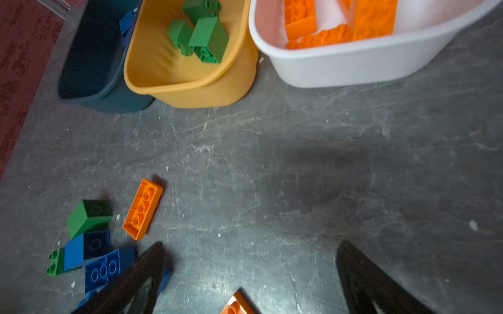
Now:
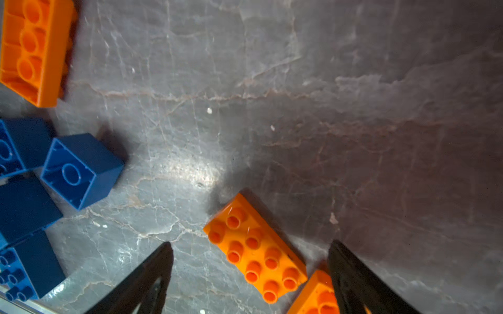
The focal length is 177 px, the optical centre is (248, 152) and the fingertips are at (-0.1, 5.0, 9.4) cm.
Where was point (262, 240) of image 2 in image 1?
out of view
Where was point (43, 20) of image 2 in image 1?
[150, 197]
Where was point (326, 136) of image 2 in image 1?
[281, 246]
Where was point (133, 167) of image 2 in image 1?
[175, 275]
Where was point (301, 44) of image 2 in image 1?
[260, 198]
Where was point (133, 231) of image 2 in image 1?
out of view
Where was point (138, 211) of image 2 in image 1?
[173, 310]
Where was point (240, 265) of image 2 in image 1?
out of view
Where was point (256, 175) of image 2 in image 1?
[246, 276]
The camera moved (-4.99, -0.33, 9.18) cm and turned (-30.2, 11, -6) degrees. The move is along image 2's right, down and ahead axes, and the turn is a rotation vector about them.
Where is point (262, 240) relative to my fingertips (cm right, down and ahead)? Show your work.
Same point in image 1: out of view, so can't triangulate
Estimated depth ~ 10.7 cm
Right of the camera ~ 0.8 cm
Down from the camera ~ 5.0 cm
From the fingertips = (right, down, depth) - fingertips = (0.8, 5.0, 10.7) - (-0.1, 5.0, 9.4) = (0.9, 0.0, 1.3) cm
Between the fingers? maybe
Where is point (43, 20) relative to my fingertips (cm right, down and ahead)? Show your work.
Same point in image 1: (150, 197)
Lens distortion: small, but non-square pixels can throw off triangulation
Estimated depth ~ 10.1 cm
Right of the camera ~ -11.7 cm
Down from the camera ~ -7.1 cm
From the fingertips = (right, down, depth) - fingertips = (-11.7, -7.1, 10.1) - (-0.1, 5.0, 9.4) = (-11.6, -12.1, 0.7) cm
Between the fingers? no
